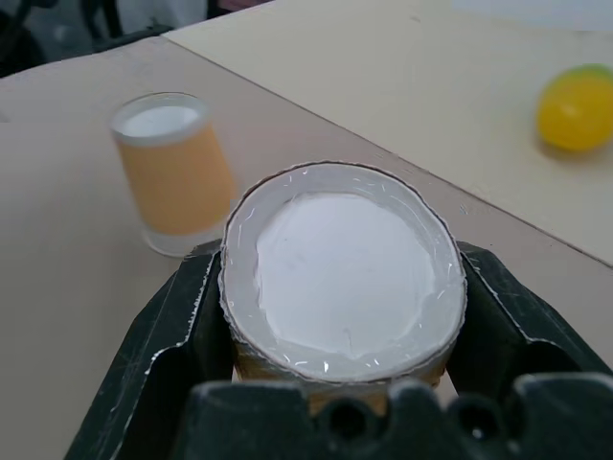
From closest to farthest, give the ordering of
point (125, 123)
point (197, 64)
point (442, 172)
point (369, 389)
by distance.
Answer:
point (369, 389) → point (125, 123) → point (442, 172) → point (197, 64)

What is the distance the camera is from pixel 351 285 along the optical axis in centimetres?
7.3

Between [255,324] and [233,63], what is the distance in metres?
0.510

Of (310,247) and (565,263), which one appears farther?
(565,263)

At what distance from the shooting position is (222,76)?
479 millimetres

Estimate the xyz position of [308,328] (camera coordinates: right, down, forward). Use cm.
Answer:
(0.1, 1.8, 6.8)

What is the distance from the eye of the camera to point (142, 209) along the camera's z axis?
237 millimetres

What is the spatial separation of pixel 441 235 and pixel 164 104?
20.4cm

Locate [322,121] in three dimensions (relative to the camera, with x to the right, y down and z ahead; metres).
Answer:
(0.022, -0.112, 0.389)

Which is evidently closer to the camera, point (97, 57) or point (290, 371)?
point (290, 371)

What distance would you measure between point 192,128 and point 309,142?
0.536 feet

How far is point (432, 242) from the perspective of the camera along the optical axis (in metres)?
0.077

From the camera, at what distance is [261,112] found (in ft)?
1.326

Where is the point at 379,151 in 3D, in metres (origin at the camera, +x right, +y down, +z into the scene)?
(0.072, -0.072, 0.348)

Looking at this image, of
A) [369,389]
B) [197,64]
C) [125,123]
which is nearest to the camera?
[369,389]

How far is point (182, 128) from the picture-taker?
8.25 inches

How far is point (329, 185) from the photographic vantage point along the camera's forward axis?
89 millimetres

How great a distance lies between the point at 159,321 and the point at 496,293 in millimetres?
58

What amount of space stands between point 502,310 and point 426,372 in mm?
17

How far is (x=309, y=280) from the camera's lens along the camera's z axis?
0.074 meters

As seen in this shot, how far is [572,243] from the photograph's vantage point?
0.864 feet

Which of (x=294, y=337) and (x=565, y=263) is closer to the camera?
(x=294, y=337)

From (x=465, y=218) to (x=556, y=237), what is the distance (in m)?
0.064
